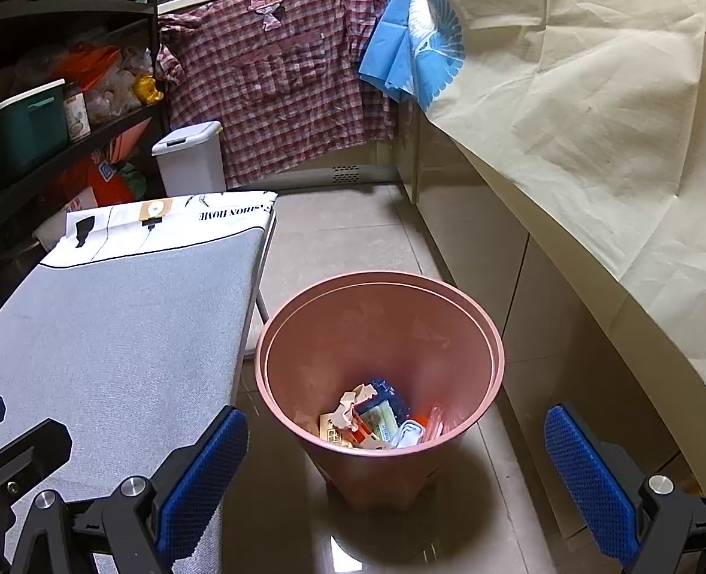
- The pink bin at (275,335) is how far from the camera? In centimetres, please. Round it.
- about 40 cm
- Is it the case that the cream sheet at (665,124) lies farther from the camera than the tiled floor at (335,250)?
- no
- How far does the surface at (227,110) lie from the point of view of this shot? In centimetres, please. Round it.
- about 113 cm
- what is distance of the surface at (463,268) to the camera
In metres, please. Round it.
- about 0.66 m
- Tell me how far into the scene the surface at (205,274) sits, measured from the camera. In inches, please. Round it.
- about 16 in
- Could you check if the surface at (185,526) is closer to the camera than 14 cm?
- yes
